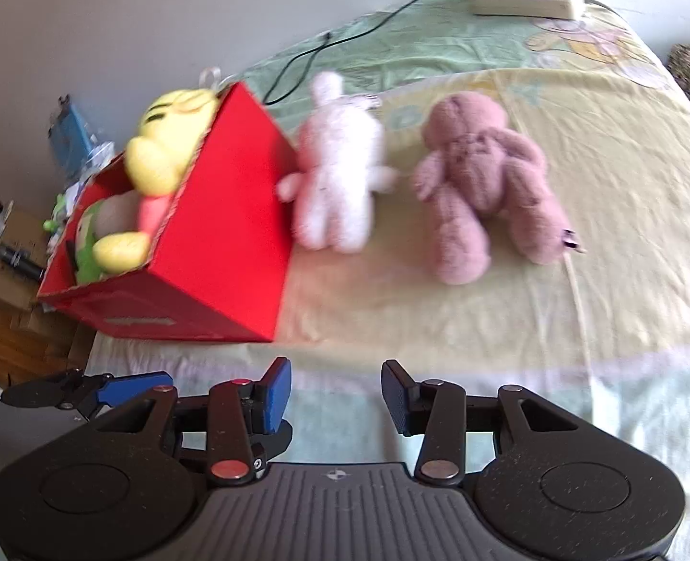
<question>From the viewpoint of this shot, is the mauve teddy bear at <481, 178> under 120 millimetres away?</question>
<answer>No</answer>
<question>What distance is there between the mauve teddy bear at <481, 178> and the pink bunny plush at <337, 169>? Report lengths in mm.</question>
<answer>Roughly 111 millimetres</answer>
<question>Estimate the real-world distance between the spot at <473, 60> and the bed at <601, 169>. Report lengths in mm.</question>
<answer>Roughly 211 millimetres</answer>
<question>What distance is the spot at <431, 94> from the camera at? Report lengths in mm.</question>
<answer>Roughly 337 millimetres</answer>
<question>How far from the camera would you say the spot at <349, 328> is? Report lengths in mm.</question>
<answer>Roughly 260 millimetres</answer>
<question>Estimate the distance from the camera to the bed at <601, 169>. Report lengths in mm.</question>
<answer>Roughly 216 millimetres</answer>
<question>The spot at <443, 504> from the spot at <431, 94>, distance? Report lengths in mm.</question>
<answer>Roughly 379 millimetres</answer>
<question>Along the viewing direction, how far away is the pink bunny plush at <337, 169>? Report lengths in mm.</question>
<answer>Roughly 271 millimetres</answer>
